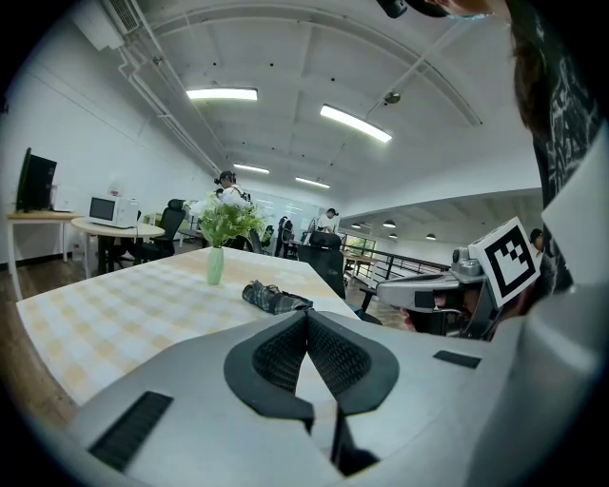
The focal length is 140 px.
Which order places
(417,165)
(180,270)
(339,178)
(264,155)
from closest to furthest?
1. (180,270)
2. (417,165)
3. (264,155)
4. (339,178)

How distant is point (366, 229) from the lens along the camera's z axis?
6.193m

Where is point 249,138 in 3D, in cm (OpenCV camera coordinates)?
(-200.7, -386.0, 442.0)

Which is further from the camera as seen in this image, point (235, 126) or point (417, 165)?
point (235, 126)

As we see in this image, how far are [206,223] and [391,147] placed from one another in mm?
4809

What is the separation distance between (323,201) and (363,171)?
222.1 centimetres

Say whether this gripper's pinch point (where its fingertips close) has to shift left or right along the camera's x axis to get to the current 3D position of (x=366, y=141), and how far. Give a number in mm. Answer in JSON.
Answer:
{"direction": "right", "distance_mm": 1816}

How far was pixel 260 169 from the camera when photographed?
5.014 meters

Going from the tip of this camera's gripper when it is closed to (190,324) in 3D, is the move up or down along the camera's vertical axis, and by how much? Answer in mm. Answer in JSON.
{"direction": "down", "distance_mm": 127}

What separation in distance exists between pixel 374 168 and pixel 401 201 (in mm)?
2047

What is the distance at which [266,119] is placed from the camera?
11.119 feet

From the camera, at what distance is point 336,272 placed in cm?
152.2

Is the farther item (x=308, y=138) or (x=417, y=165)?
(x=308, y=138)

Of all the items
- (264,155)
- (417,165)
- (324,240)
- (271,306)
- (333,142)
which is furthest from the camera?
(264,155)

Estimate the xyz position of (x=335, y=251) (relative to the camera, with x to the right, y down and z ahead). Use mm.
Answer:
(357, 99, 1629)

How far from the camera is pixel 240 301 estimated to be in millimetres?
402

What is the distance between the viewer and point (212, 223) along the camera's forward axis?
15.53 inches

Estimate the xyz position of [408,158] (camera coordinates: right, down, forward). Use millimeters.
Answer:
(2766, -2253, 2996)

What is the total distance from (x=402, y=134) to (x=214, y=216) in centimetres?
432.6

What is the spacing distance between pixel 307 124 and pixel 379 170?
2809 mm

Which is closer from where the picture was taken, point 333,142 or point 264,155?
point 333,142

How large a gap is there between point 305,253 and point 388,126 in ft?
12.026

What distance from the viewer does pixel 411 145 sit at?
276.8 cm

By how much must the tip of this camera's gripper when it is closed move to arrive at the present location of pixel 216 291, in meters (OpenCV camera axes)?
(-0.297, 0.106, 0.307)

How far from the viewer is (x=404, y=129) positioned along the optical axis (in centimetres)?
243.6

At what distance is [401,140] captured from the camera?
9.220 feet

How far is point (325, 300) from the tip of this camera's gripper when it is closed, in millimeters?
494
